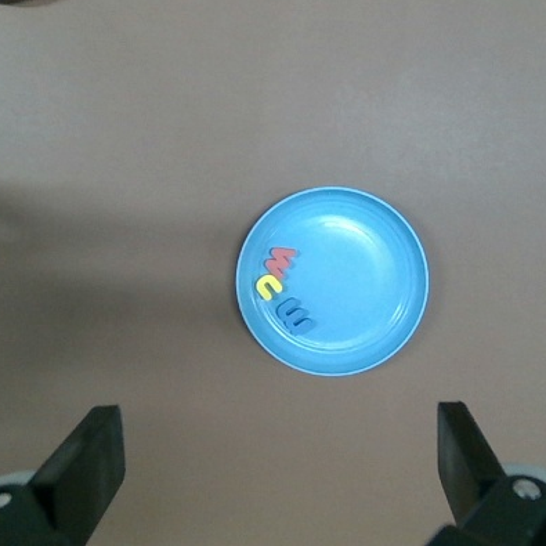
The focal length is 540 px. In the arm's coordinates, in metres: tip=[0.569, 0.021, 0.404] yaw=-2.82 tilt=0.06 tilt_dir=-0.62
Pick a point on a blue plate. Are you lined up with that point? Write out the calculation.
Blue plate: at (333, 263)
Spot straight below the gripper: (317, 247)
Error right in the image ≈ 0.017 m
Error up in the image ≈ -0.016 m
Image right, in the arm's axes = (cos(yaw), sin(yaw)) = (cos(-2.82), sin(-2.82)) = (-0.949, -0.316)
Image up, in the arm's axes = (-sin(yaw), cos(yaw)) = (0.316, -0.949)
Move = error right * image right + error up * image up = 0.017 * (-0.949, -0.316) + (-0.016) * (0.316, -0.949) = (-0.021, 0.010) m
Target = tip + move = (0.569, 0.021) + (-0.021, 0.010) = (0.548, 0.031) m
Length of the move = sqrt((-0.021)^2 + 0.010^2) = 0.023 m
Lined up (within 0.02 m)? 0.023 >= 0.02, so no
